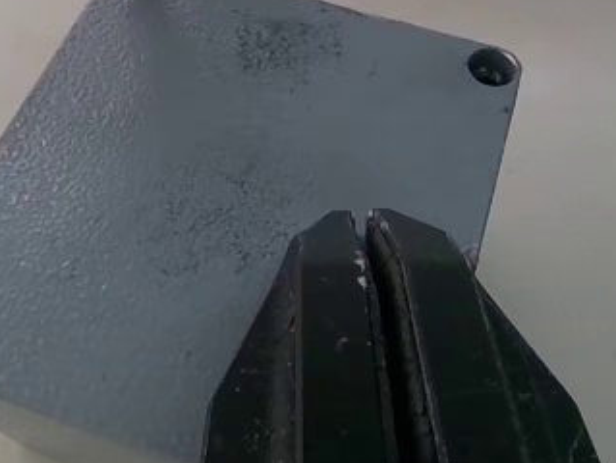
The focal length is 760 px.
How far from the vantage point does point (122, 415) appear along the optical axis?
0.312 ft

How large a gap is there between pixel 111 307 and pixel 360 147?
43mm

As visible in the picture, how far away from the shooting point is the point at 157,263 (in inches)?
4.10

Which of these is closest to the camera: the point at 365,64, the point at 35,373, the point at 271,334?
the point at 271,334

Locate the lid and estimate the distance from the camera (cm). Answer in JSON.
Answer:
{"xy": [232, 178], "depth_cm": 11.1}

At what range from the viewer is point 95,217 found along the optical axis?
0.350 ft

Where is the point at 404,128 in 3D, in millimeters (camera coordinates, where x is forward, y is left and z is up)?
(116, -15, 16)

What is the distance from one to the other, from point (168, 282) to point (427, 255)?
0.038m

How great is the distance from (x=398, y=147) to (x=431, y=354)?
0.052 meters

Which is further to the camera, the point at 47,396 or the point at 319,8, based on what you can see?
the point at 319,8

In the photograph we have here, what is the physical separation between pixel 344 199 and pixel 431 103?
22mm

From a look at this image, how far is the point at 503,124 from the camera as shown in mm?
117

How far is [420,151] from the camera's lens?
114mm

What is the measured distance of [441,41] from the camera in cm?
12.3

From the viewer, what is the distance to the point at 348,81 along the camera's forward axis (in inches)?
4.68

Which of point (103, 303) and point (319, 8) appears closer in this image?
point (103, 303)

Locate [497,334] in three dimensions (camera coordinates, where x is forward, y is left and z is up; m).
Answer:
(0.071, -0.017, -0.009)

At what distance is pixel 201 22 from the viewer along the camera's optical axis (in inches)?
4.84
